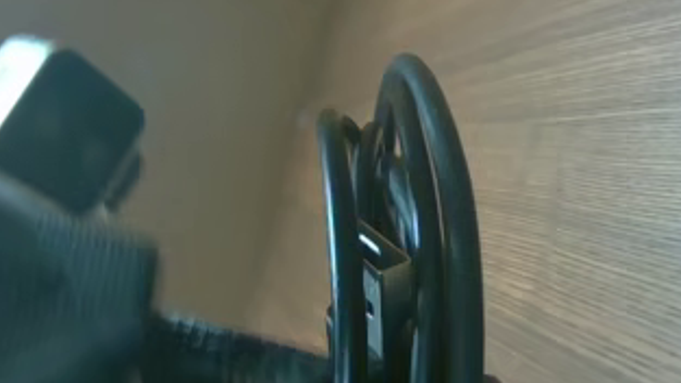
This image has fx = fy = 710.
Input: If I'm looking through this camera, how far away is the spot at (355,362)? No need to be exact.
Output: 8 centimetres
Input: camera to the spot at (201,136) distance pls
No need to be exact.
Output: 93 centimetres
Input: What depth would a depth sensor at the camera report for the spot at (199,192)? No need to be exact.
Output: 93 centimetres
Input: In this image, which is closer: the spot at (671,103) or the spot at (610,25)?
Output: the spot at (671,103)
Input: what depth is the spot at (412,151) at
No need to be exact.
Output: 9 centimetres
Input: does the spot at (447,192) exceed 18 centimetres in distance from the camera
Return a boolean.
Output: false
